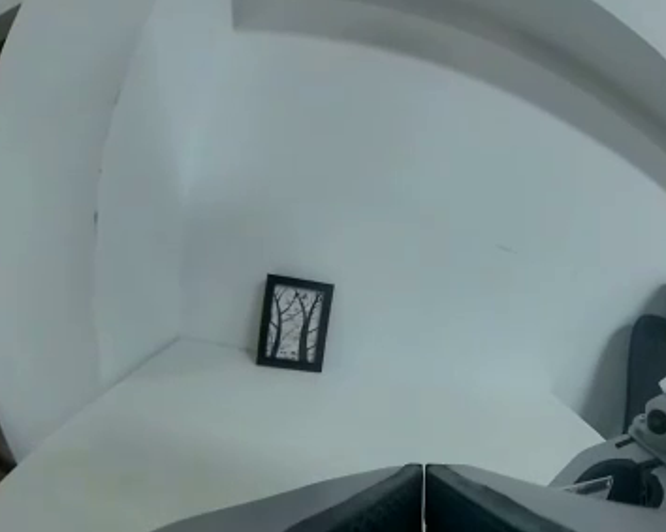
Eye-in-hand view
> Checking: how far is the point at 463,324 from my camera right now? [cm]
approx. 47 cm
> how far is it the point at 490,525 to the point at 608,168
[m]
approx. 0.70 m
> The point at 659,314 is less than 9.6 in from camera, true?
no
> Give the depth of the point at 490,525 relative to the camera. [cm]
approx. 5 cm
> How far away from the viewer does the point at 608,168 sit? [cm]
approx. 41 cm
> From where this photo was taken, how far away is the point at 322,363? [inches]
approx. 19 in
